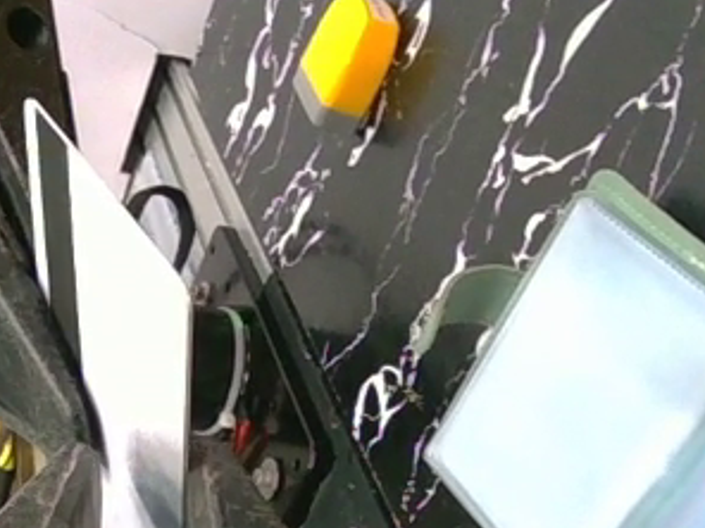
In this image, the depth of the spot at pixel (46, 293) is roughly 164 millimeters.
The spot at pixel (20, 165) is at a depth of 175 millimeters.
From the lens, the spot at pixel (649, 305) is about 266 millimeters away.
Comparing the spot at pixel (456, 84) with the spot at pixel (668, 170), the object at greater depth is the spot at pixel (456, 84).
